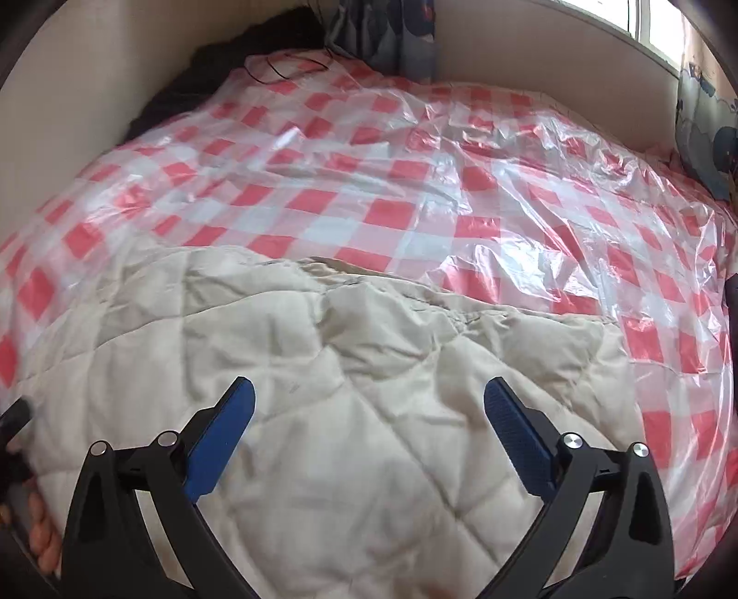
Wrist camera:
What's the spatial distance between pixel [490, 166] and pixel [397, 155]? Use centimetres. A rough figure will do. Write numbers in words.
fifteen centimetres
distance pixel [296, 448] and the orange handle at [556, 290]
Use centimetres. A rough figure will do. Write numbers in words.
no orange handle visible
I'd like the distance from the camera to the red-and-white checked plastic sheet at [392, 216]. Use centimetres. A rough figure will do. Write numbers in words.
thirty-two centimetres
